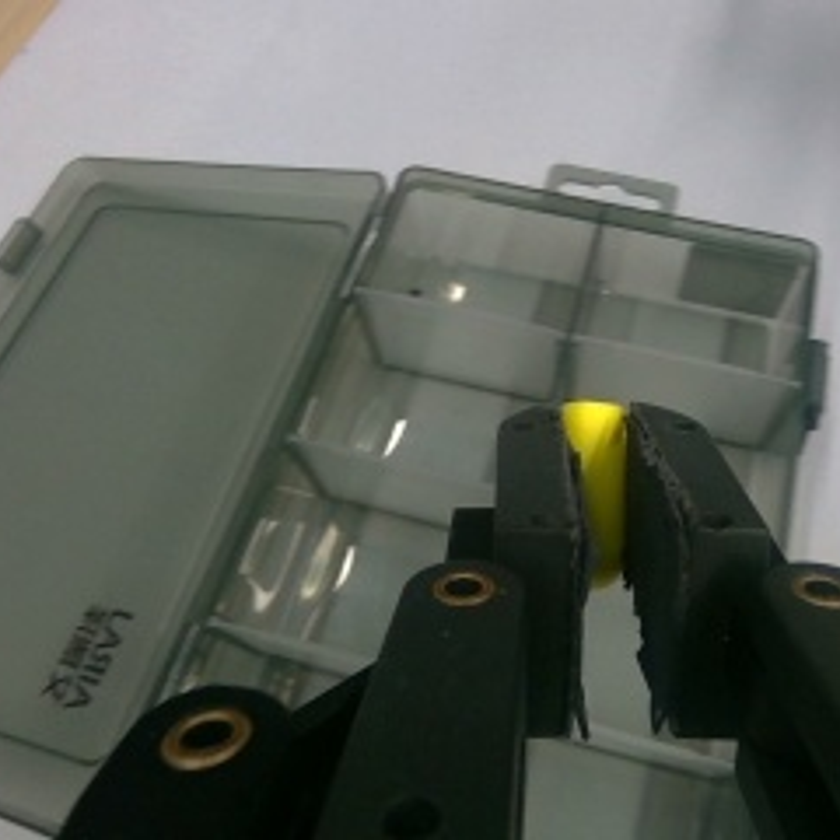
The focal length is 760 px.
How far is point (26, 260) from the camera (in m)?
0.275
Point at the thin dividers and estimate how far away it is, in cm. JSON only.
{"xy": [463, 341], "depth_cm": 22.8}
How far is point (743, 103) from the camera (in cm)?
30.7
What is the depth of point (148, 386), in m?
0.254
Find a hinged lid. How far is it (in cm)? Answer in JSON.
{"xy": [78, 463], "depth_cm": 24.3}
